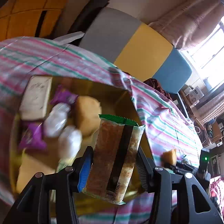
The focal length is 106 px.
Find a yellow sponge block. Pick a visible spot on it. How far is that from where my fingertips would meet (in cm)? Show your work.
Where the fingertips would meet: at (113, 147), depth: about 13.1 cm
Yellow sponge block: at (86, 114), depth: about 20.3 cm
Ahead = object depth - fingertip depth = 20.3 - 13.1 = 7.2 cm
Right of the fingertips: about -5.2 cm
Down from the fingertips: about -4.7 cm
Distance = sqrt(ahead^2 + right^2 + down^2) = sqrt(7.2^2 + (-5.2)^2 + (-4.7)^2) = 10.0 cm
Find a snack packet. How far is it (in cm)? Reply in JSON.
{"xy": [116, 160], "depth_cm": 10.1}
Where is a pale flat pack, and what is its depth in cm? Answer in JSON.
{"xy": [35, 98], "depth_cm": 15.7}
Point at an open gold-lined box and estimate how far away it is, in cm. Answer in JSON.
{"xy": [116, 98], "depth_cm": 32.8}
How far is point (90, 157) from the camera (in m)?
0.10
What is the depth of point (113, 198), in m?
0.09
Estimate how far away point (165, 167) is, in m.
0.30
